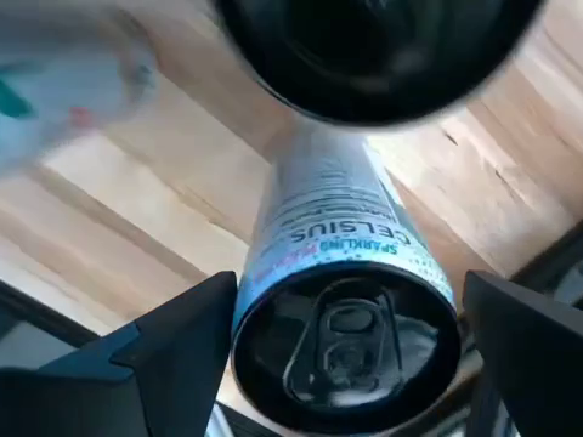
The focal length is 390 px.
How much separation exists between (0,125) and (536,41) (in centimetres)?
23.4

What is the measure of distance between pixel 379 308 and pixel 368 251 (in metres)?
0.015

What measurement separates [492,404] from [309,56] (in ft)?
0.804

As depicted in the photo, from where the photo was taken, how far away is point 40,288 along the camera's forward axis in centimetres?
27.3

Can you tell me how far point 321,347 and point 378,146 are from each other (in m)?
0.156

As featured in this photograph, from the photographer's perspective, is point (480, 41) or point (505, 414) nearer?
point (480, 41)

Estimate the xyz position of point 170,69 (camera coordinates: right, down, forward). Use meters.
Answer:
(-0.063, -0.078, 0.211)

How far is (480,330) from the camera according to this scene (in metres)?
0.094

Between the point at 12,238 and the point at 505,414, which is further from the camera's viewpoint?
the point at 12,238

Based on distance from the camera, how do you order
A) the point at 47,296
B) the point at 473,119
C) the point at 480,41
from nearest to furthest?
the point at 480,41, the point at 473,119, the point at 47,296

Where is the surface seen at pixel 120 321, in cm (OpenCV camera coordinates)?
(-12.0, 7.2, 28.5)

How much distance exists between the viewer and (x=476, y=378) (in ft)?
0.910

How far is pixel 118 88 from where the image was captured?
0.562 ft

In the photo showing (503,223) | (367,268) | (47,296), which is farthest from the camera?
(47,296)

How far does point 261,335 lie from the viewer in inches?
3.61

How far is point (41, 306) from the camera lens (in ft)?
0.918

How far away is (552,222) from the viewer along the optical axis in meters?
0.243

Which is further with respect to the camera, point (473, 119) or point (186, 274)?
point (186, 274)

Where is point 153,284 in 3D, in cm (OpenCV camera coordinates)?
(-9.2, 4.4, 27.0)

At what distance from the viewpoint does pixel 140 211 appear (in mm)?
247

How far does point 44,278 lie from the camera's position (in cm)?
27.0

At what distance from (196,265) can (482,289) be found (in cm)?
20.3

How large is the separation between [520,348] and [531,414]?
1.3 centimetres
